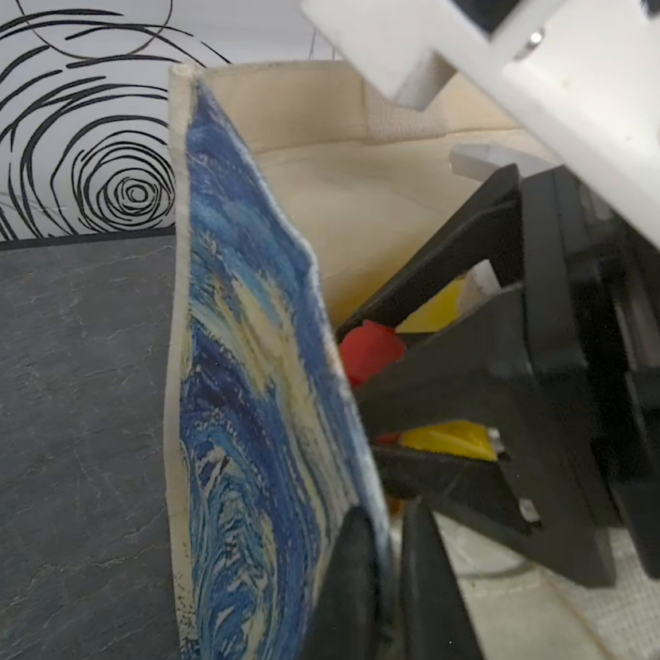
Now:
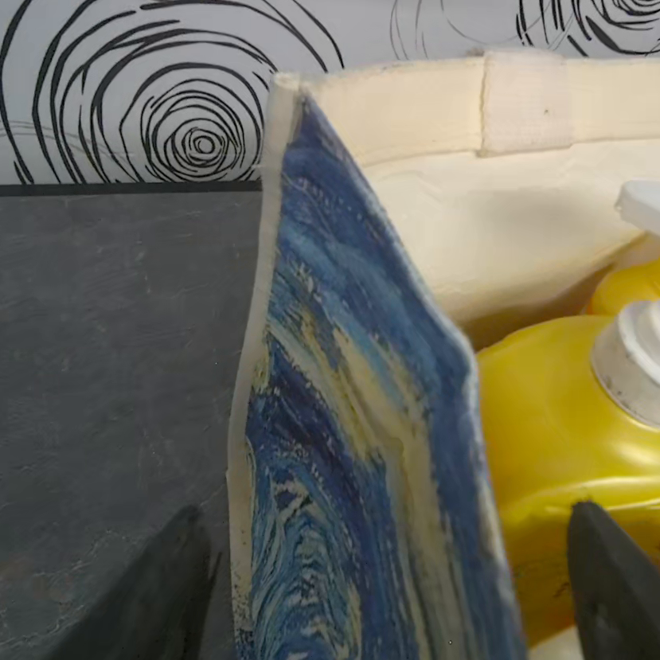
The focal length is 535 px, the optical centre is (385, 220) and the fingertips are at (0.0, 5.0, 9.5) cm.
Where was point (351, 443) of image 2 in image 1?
[254, 385]
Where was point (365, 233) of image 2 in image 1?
[244, 183]
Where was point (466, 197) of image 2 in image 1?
[356, 181]
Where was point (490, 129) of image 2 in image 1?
[372, 121]
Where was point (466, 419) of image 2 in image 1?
[311, 295]
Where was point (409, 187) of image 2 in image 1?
[305, 171]
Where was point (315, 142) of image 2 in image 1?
[208, 118]
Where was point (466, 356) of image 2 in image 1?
[309, 254]
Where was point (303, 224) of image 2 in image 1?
[207, 196]
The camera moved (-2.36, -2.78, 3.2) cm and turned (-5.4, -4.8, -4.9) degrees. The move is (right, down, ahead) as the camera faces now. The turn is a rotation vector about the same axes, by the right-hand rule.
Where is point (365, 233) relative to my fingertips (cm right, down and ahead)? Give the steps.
In image 1: (244, 183)
Lens distortion: small
Without the rotation = (244, 183) rotated by (5.4, 4.8, 4.9) degrees = (295, 123)
Disparity in y = 123 - 233 = -110 px
Pixels from centre = 123 - 220 = -97 px
Depth = (focal length * move down - pixels from centre * move ahead) / disparity = (535 * (-2.78) - (-97) * 3.2) / (-110) = (-1487.3 - (-310.4)) / (-110) = -1176.9 / (-110) = 10.7 cm
Right of the camera = (x - centre x) * depth / focal length = (365 - 385) * 10.7 / 535 = -0.4 cm
Down from the camera = (y - centre y) * depth / focal length = (233 - 220) * 10.7 / 535 = 0.3 cm
Offset = (right, down, depth) - fingertips = (-0.4, 0.3, 10.7) - (0.0, 5.0, 9.5) = (-0.4, -4.7, 1.2) cm
Between the fingers? no
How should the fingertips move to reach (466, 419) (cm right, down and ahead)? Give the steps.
In image 1: (311, 295)
Lens distortion: small
Without the rotation = (311, 295) rotated by (5.4, 4.8, 4.9) degrees = (353, 239)
Disparity in y = 239 - 419 = -180 px
Pixels from centre = 239 - 220 = 19 px
Depth = (focal length * move down - pixels from centre * move ahead) / disparity = (535 * (-2.78) - 19 * 3.2) / (-180) = (-1487.3 - 60.8) / (-180) = -1548.1 / (-180) = 8.6 cm
Right of the camera ≈ 1.3 cm
Down from the camera ≈ 3.0 cm
Offset = (right, down, depth) - fingertips = (1.3, 3.0, 8.6) - (0.0, 5.0, 9.5) = (1.3, -2.0, -0.9) cm
Between the fingers? no
